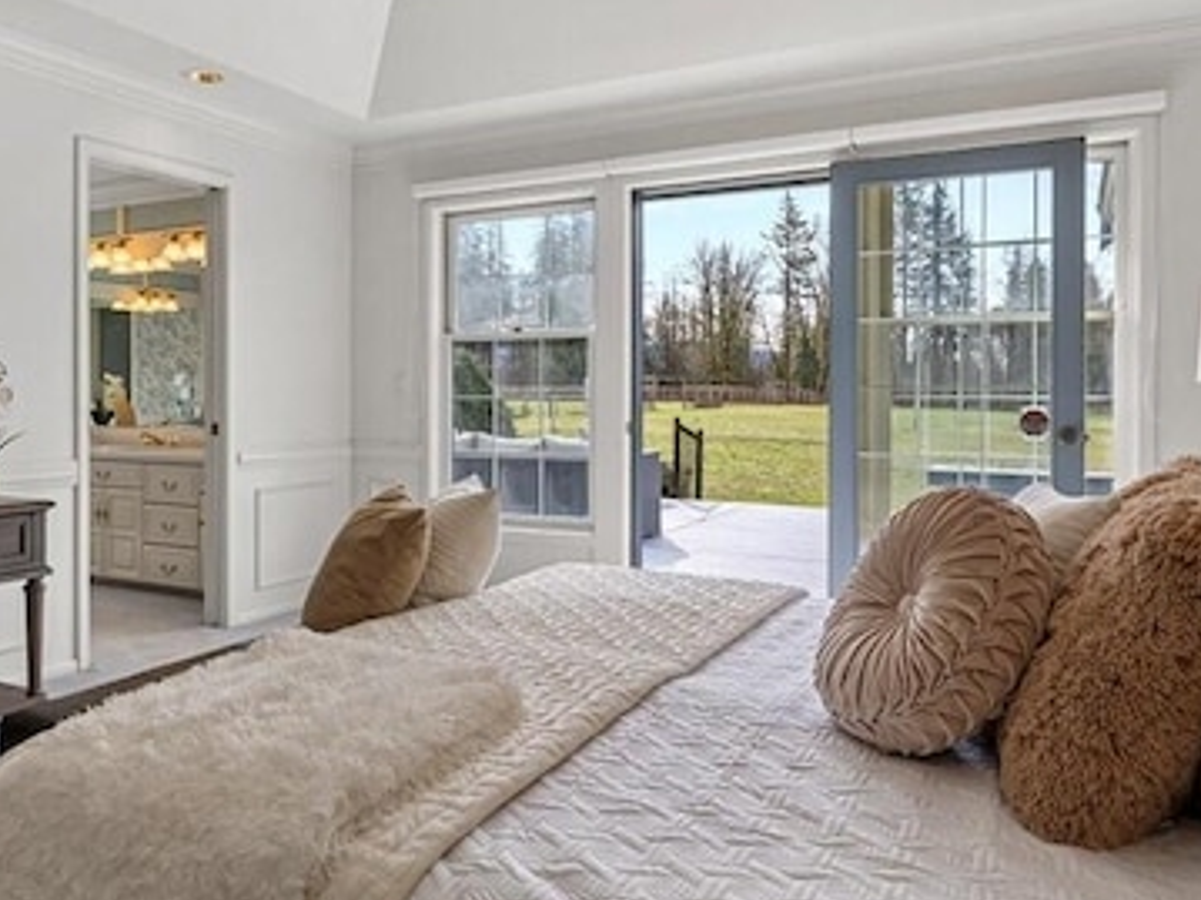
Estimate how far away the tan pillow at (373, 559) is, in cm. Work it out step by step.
Edge pixels: (397, 486), (326, 633)
True span: about 36.9 cm
Span in the image = sqrt((397 - 326)^2 + (633 - 486)^2) = 163 px
Focal length: about 1030 px
Distance from the camera = focal length * true span / span in the image = 1030 * 36.9 / 163 = 233.2 cm
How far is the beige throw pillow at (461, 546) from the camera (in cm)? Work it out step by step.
Edge pixels: (460, 486), (438, 602)
True span: about 29.7 cm
Span in the image = sqrt((460 - 438)^2 + (602 - 486)^2) = 118 px
Distance from the camera = focal length * true span / span in the image = 1030 * 29.7 / 118 = 259.2 cm
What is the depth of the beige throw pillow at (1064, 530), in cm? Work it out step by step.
Edge pixels: (1115, 495), (1057, 572)
True span: about 14.9 cm
Span in the image = sqrt((1115 - 1057)^2 + (572 - 495)^2) = 96 px
Distance from the camera = focal length * true span / span in the image = 1030 * 14.9 / 96 = 159.9 cm
